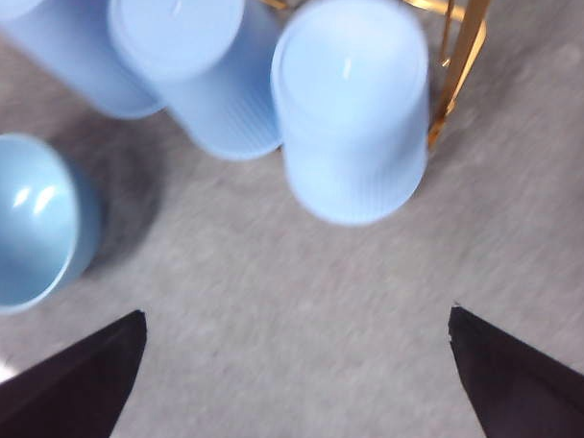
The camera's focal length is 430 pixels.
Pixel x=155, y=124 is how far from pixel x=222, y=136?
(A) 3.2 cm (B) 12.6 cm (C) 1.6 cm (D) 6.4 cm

(B)

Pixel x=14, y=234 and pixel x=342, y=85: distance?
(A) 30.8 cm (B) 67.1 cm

(A)

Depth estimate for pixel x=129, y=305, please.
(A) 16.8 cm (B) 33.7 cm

(B)

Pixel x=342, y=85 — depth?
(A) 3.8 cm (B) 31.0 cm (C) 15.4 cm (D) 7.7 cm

(C)

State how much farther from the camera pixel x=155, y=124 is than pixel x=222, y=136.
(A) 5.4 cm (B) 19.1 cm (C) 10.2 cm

(C)

